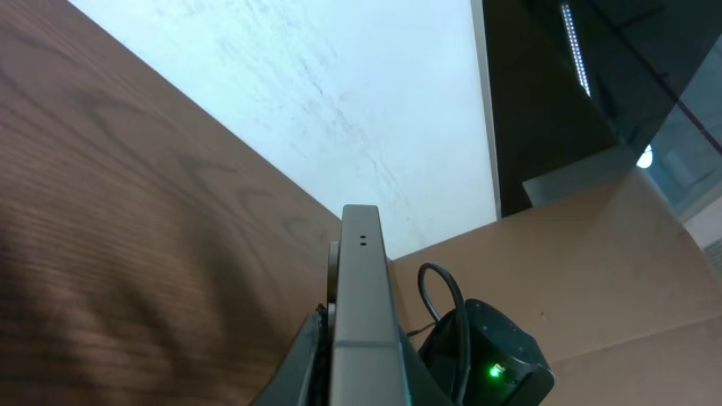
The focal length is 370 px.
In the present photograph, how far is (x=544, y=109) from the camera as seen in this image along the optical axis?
0.700 meters

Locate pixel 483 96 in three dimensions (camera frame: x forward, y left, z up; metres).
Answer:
(0.600, -0.196, 0.176)

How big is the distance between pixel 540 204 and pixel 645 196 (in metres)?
0.263

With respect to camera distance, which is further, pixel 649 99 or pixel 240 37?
pixel 649 99

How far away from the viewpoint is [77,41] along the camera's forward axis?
31.9 centimetres

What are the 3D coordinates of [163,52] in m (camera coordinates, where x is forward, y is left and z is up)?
(0.390, 0.216, 0.162)

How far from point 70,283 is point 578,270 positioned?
1087 mm

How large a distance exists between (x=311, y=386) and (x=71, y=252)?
0.262 meters

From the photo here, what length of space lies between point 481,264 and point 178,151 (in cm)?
92.8

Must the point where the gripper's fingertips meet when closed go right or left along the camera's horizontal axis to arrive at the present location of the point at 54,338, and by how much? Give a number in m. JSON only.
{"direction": "left", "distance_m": 0.184}

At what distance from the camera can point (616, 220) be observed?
997 millimetres

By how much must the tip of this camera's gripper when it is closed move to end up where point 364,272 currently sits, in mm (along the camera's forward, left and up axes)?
(1, -1, 16)

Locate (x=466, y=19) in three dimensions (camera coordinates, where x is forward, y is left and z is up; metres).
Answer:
(0.455, -0.128, 0.230)

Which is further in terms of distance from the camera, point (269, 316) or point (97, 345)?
point (269, 316)

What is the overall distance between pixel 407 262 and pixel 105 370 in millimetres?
1012

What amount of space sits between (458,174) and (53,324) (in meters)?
0.730

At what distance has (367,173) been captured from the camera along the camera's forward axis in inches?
27.98

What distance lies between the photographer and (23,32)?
0.900 feet

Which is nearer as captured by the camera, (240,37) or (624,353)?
(240,37)

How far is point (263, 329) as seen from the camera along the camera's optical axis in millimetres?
416

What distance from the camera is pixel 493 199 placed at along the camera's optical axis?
0.990 meters

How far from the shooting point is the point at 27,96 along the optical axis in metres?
0.258

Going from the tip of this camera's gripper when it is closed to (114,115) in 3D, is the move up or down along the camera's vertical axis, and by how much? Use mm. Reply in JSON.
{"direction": "up", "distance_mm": 113}

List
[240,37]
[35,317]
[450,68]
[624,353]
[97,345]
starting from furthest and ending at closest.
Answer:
1. [624,353]
2. [450,68]
3. [240,37]
4. [97,345]
5. [35,317]

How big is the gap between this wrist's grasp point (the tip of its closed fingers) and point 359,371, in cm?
2.9

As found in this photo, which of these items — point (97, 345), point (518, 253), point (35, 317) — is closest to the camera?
point (35, 317)

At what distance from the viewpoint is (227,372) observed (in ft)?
1.108
